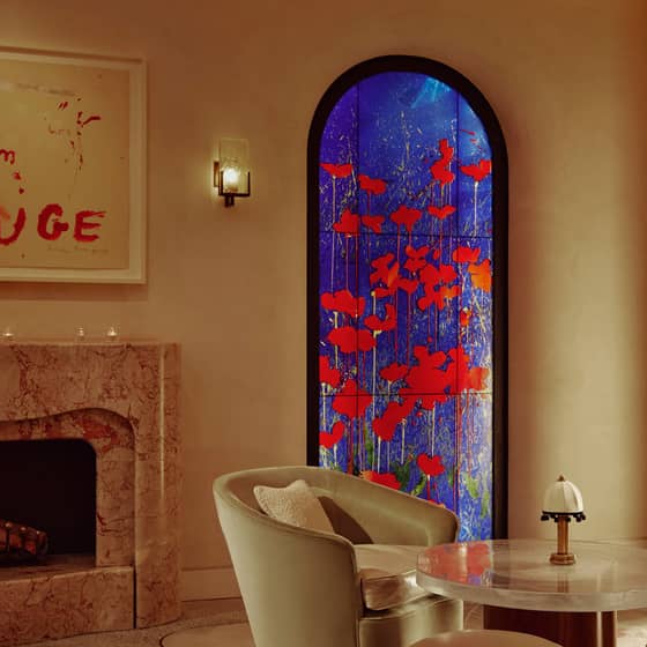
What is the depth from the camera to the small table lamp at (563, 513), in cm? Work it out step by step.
Opposite edges: (570, 480), (554, 564)
Physical size parallel to the image plane: about 25.5 cm
Size in the image = sqrt((570 - 554)^2 + (564 - 480)^2) = 86 px
Focal length: about 1060 px
Distance from the camera = focal length * physical size / size in the image = 1060 * 25.5 / 86 = 314.3 cm
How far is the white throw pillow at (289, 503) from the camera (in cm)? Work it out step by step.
Opposite edges: (254, 487), (335, 534)
Physical size parallel to the image plane: about 32.6 cm
Size in the image = sqrt((335 - 254)^2 + (534 - 487)^2) = 94 px
Distance from the camera = focal length * physical size / size in the image = 1060 * 32.6 / 94 = 367.6 cm
